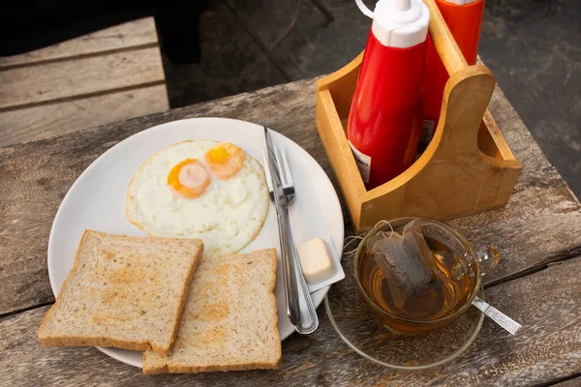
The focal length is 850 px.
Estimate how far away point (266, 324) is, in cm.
70.5
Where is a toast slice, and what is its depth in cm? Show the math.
Pixel: (123, 292)
Edge pixels: (38, 335), (202, 250)
Apparent span = √((202 − 38)² + (335 − 250)²) = 185 px
Actual span ≈ 15.8 cm
Distance = focal length × actual span / apparent span = 850 × 15.8 / 185 = 72.6 cm
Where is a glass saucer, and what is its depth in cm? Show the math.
Pixel: (386, 341)
Edge pixels: (326, 310), (464, 348)
Apparent span = √((464 − 326)² + (348 − 310)²) = 143 px
Actual span ≈ 12.0 cm
Distance = focal length × actual span / apparent span = 850 × 12.0 / 143 = 71.3 cm
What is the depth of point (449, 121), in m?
0.698
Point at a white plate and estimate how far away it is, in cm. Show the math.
Pixel: (127, 159)
Edge pixels: (60, 208), (336, 193)
Apparent span = √((336 − 60)² + (208 − 193)²) = 276 px
Actual span ≈ 26.1 cm
Distance = focal length × actual span / apparent span = 850 × 26.1 / 276 = 80.4 cm
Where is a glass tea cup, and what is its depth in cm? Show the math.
Pixel: (450, 267)
Edge pixels: (359, 292), (497, 261)
Apparent span = √((497 − 359)² + (292 − 261)²) = 141 px
Actual span ≈ 11.8 cm
Distance = focal length × actual span / apparent span = 850 × 11.8 / 141 = 71.1 cm
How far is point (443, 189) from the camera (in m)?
0.761
